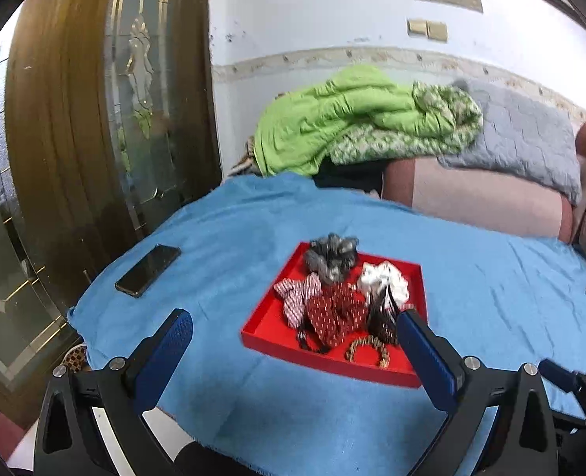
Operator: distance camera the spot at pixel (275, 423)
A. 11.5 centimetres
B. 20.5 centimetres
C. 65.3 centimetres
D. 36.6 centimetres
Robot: B. 20.5 centimetres
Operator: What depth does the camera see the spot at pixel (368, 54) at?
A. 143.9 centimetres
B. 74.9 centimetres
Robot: B. 74.9 centimetres
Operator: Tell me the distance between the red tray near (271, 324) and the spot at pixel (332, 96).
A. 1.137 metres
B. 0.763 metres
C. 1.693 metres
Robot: B. 0.763 metres
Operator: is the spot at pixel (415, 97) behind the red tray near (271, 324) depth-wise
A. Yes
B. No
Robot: A. Yes
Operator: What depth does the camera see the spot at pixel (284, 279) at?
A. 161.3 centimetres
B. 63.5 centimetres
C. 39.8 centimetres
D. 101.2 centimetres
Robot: C. 39.8 centimetres
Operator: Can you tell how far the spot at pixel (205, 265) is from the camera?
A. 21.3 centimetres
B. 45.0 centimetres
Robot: B. 45.0 centimetres
